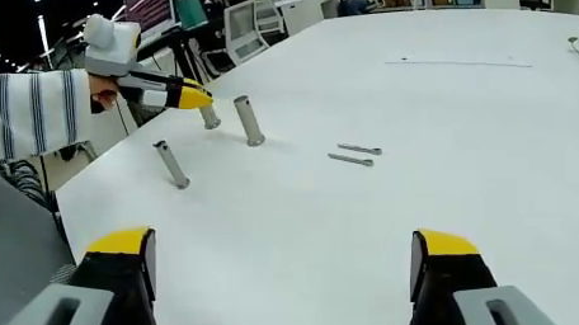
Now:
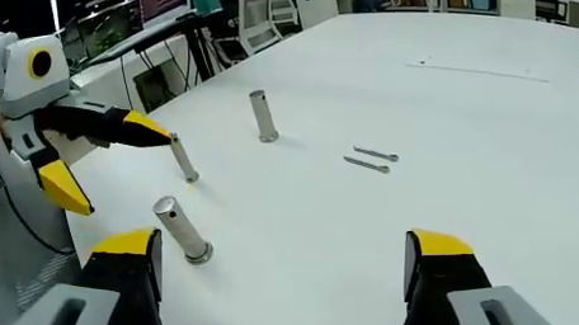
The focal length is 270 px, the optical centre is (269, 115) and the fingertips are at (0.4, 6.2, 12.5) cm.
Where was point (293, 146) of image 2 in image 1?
[280, 148]
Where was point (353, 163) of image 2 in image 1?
[337, 160]
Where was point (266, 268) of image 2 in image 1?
[256, 266]
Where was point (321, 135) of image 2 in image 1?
[307, 136]
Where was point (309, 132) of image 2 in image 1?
[295, 134]
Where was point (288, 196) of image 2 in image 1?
[276, 195]
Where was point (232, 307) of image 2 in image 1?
[225, 306]
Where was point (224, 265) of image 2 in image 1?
[215, 267]
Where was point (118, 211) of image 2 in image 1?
[111, 221]
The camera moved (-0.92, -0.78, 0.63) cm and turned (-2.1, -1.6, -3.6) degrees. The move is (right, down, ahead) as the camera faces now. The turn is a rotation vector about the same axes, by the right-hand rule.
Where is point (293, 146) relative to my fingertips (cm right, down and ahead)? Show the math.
Same point in image 1: (280, 148)
Lens distortion: small
Without the rotation = (280, 148) rotated by (2.1, 1.6, 3.6) degrees = (286, 139)
Shift in x = 286 - 293 = -7 px, too small to triangulate
Depth ~ 32.1 cm
Right of the camera = (x - centre x) * depth / focal length = (293 - 269) * 32.1 / 270 = 2.9 cm
Down from the camera = (y - centre y) * depth / focal length = (146 - 115) * 32.1 / 270 = 3.7 cm
From the fingertips = (right, down, depth) - fingertips = (2.9, 3.7, 32.1) - (0.4, 6.2, 12.5) = (2.5, -2.5, 19.6) cm
Is that point where the fingertips would close? no
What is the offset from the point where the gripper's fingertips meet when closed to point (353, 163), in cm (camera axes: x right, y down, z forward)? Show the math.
Same point in image 1: (337, 160)
Lens distortion: too large to triangulate
Depth ~ 26.5 cm
Right of the camera ~ 8.6 cm
Down from the camera ~ 5.0 cm
From the fingertips = (right, down, depth) - fingertips = (8.6, 5.0, 26.5) - (0.4, 6.2, 12.5) = (8.2, -1.2, 14.0) cm
Is that point where the fingertips would close? no
